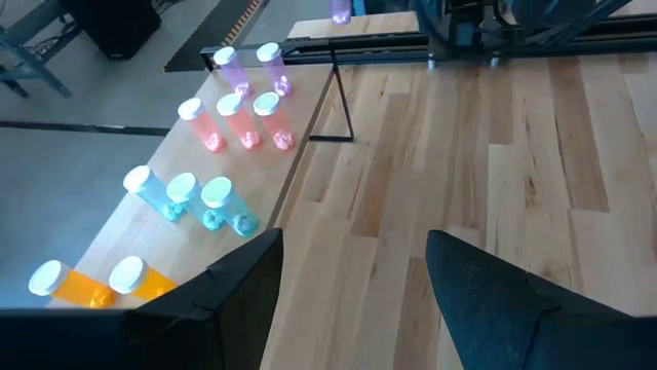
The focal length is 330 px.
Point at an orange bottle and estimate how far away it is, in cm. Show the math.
Location: (60, 283)
Endpoints: (68, 302), (76, 271)
Size in pixels = sqrt((76 - 68)^2 + (302 - 271)^2) = 32 px
Real size: about 2.6 cm
Depth = focal length * real size / size in pixels = 330 * 2.6 / 32 = 26.8 cm
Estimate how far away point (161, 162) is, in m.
0.403
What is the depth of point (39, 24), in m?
2.727
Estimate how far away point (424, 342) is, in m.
0.357
